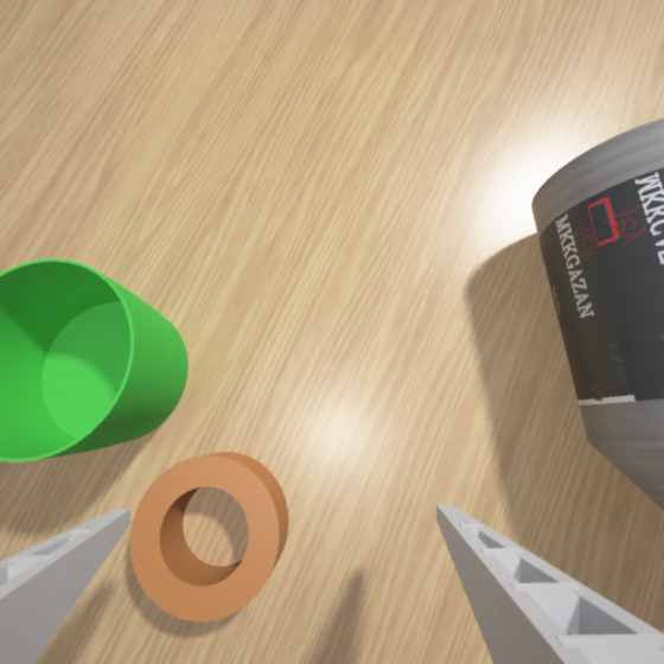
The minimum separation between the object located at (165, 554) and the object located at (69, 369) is 0.7 inches.
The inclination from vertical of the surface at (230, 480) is 90 deg.
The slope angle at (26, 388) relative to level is 85 deg.
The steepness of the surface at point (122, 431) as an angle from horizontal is 87 deg.
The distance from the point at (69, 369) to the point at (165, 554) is 3.4 inches.
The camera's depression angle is 77 deg.
